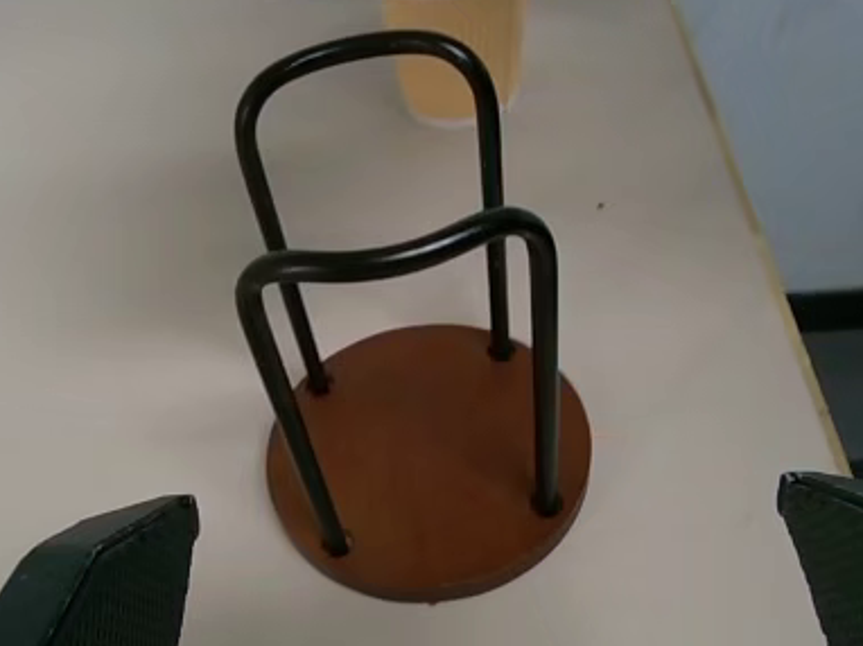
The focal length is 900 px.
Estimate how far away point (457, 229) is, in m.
0.165
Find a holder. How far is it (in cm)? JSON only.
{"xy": [419, 407], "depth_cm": 27.8}
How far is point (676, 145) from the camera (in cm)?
35.5
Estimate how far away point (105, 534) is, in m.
0.084
